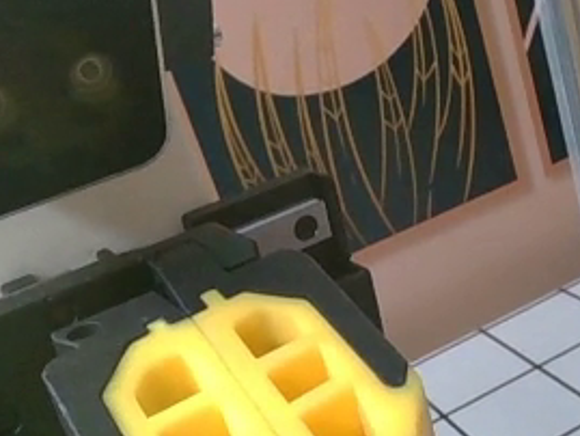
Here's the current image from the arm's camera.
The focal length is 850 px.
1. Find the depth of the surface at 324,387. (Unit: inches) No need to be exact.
5 inches
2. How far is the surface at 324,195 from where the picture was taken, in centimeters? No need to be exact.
19 centimeters
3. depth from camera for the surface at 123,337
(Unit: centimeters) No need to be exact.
15 centimeters
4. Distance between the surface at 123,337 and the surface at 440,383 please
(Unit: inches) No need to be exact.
27 inches
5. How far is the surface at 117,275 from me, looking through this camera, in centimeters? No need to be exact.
16 centimeters
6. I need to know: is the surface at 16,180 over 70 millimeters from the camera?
yes
